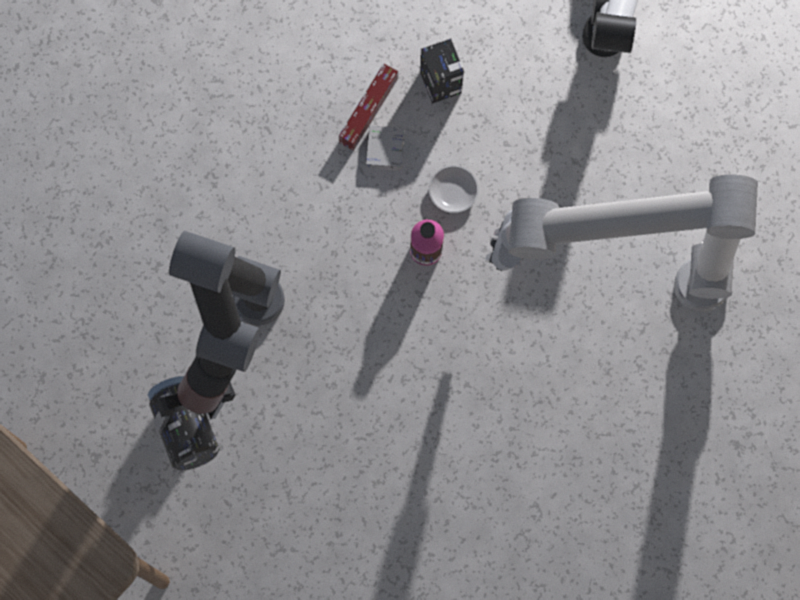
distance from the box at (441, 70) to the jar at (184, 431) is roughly 0.91 m
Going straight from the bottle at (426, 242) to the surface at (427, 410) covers 0.33 m.
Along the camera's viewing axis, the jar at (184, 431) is 2.97 m out.
